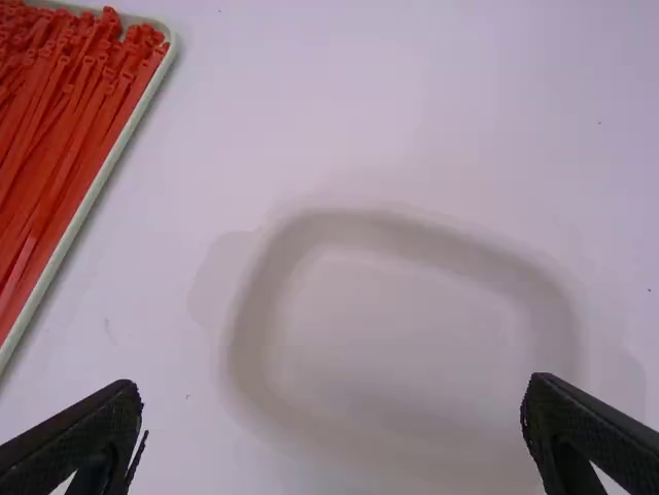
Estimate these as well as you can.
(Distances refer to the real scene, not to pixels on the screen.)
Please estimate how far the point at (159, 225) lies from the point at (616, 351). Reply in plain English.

Going straight from the point at (159, 225) to the point at (616, 351) covers 308mm.

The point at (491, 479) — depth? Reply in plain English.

The point at (491, 479) lies at roughly 213mm from the camera.

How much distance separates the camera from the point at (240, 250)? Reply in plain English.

Along the camera's viewing axis, the point at (240, 250) is 234mm out.

